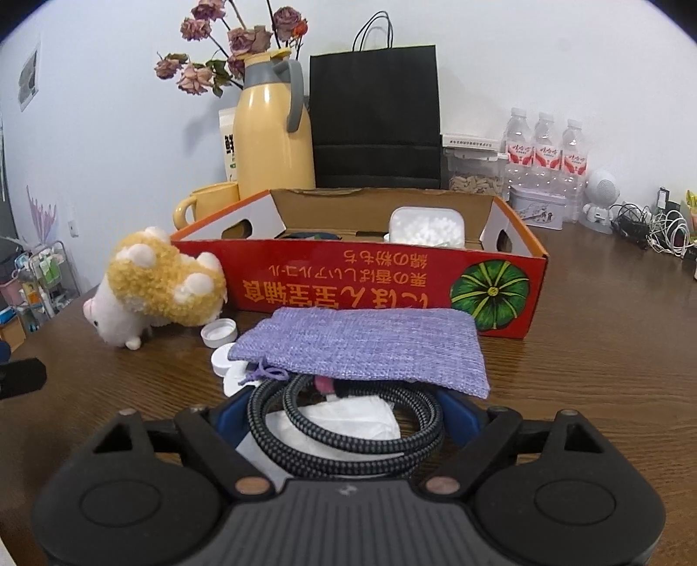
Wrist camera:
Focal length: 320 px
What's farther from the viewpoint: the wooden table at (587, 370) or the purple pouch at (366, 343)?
The wooden table.
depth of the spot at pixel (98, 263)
1155 millimetres.
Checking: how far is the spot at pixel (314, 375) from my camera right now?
150 millimetres.
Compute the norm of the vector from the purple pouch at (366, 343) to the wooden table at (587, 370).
176 millimetres.
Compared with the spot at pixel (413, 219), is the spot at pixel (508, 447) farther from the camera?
No.
